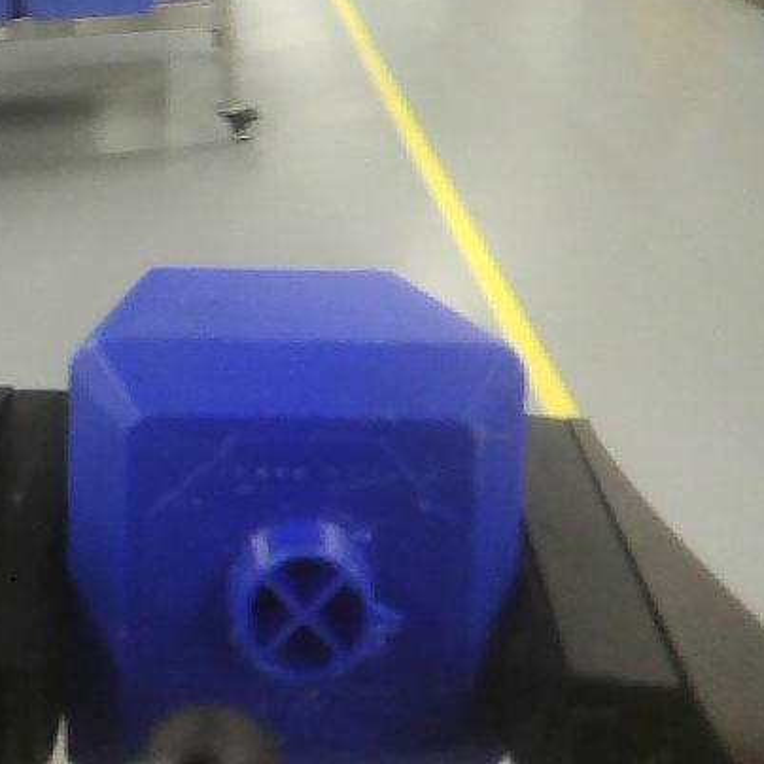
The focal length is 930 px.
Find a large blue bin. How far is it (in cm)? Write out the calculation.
Location: (295, 475)
Edge pixels: (69, 506), (521, 522)
Span in pixels = √((521 - 69)² + (522 - 506)²) = 452 px
Physical span ≈ 4.3 cm
Depth = focal length × physical span / span in pixels = 930 × 4.3 / 452 = 8.8 cm
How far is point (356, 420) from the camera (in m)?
0.081
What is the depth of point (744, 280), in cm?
195.6
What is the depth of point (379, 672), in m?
0.086
